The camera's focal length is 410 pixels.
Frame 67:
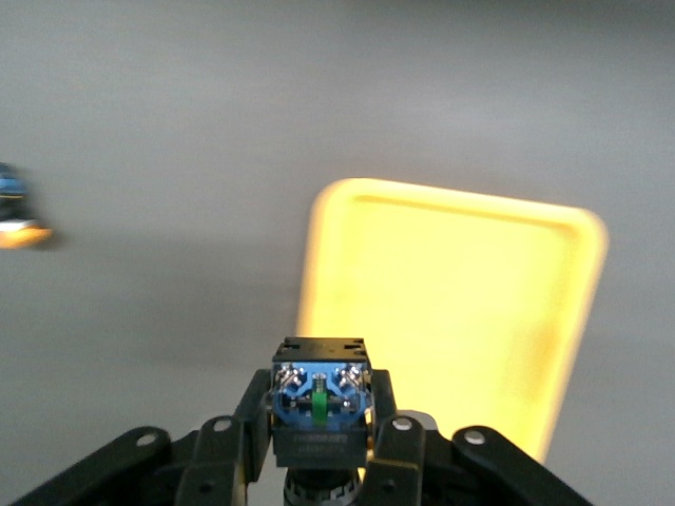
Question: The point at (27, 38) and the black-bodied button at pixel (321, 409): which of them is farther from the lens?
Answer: the point at (27, 38)

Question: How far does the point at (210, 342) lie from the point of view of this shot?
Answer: about 17.3 inches

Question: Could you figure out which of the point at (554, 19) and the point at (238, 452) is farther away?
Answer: the point at (554, 19)

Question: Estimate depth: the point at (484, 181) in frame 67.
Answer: about 15.6 inches

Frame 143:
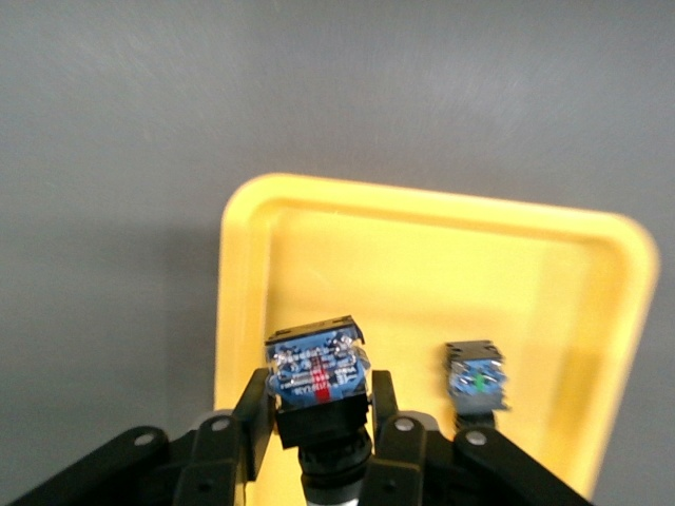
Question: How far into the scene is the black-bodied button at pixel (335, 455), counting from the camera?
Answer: about 5.7 inches

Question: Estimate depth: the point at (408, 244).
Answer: about 11.0 inches

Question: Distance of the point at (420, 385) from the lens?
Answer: about 12.0 inches

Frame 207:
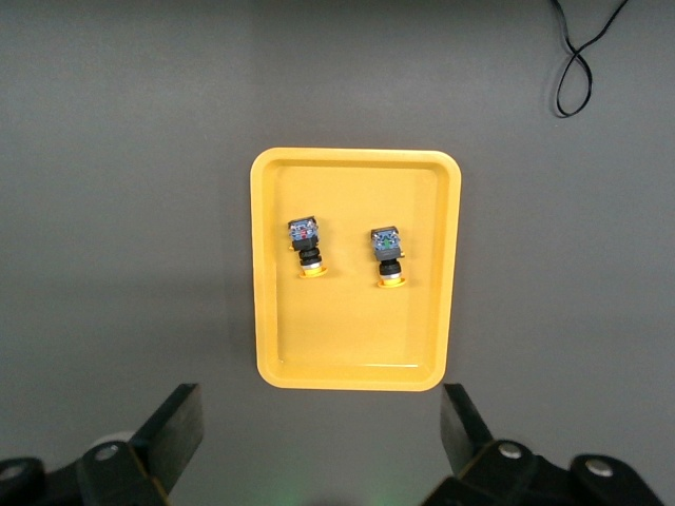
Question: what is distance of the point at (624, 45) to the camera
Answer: about 19.5 inches

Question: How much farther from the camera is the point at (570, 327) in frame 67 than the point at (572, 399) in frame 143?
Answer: 4.6 inches

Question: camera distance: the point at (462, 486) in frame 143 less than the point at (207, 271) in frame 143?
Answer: yes

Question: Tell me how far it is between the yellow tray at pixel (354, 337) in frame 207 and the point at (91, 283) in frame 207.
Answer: about 15.4 inches

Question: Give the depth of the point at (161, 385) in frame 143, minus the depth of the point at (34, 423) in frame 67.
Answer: -5.8 inches

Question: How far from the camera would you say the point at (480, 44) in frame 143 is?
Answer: about 9.8 inches

